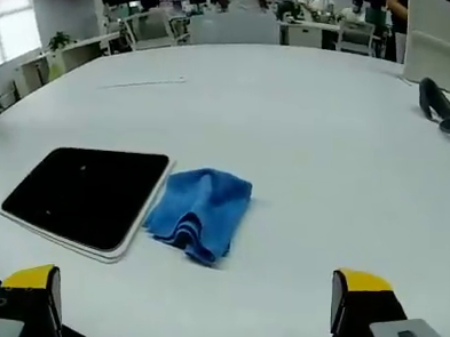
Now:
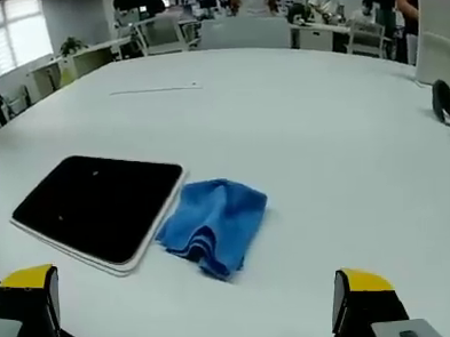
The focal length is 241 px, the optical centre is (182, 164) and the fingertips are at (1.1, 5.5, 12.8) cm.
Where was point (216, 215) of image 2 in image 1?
[202, 202]
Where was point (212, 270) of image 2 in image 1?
[198, 256]
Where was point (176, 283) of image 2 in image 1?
[164, 270]
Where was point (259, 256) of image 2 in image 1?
[245, 243]
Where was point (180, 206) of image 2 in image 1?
[166, 194]
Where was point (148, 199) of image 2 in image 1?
[135, 188]
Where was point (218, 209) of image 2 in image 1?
[203, 196]
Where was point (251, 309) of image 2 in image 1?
[239, 294]
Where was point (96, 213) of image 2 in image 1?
[84, 202]
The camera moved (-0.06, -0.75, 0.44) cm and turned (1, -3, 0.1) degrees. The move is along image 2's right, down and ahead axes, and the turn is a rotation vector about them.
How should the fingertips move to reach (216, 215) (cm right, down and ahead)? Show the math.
Match in image 1: (202, 202)
Lens distortion: small
Without the rotation = (202, 202) rotated by (-1, 3, -0.1) degrees = (215, 207)
Disparity in y = 207 - 215 = -8 px, too small to triangulate
Estimated depth ≈ 21.3 cm
Right of the camera = (x - centre x) · depth / focal length = (216 - 182) · 21.3 / 241 = 3.0 cm
Down from the camera = (y - centre y) · depth / focal length = (215 - 164) · 21.3 / 241 = 4.5 cm
From the fingertips = (right, down, depth) - fingertips = (3.0, 4.5, 21.3) - (1.1, 5.5, 12.8) = (1.9, -1.0, 8.5) cm
Would closing now pinch that exact spot? no
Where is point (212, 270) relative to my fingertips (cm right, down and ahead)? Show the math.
Match in image 1: (198, 256)
Lens distortion: too large to triangulate
Estimated depth ≈ 18.5 cm
Right of the camera ≈ 2.5 cm
Down from the camera ≈ 8.7 cm
From the fingertips = (right, down, depth) - fingertips = (2.5, 8.7, 18.5) - (1.1, 5.5, 12.8) = (1.4, 3.2, 5.7) cm
Would closing now pinch that exact spot? no
